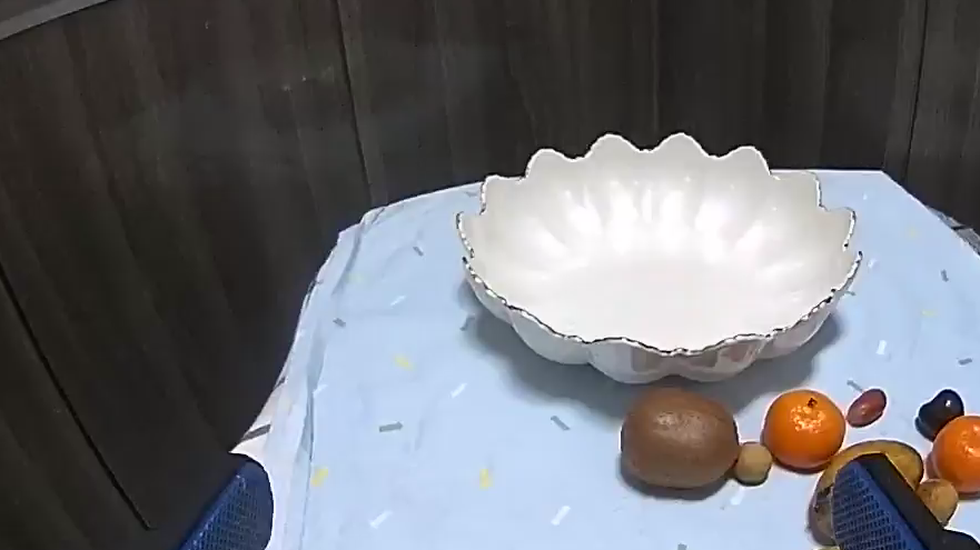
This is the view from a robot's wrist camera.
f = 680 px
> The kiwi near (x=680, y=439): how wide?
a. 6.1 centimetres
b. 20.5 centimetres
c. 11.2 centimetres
a. 6.1 centimetres
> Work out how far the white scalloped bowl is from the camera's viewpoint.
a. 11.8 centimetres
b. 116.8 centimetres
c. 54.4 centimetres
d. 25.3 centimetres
c. 54.4 centimetres
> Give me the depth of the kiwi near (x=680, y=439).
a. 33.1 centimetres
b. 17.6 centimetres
a. 33.1 centimetres
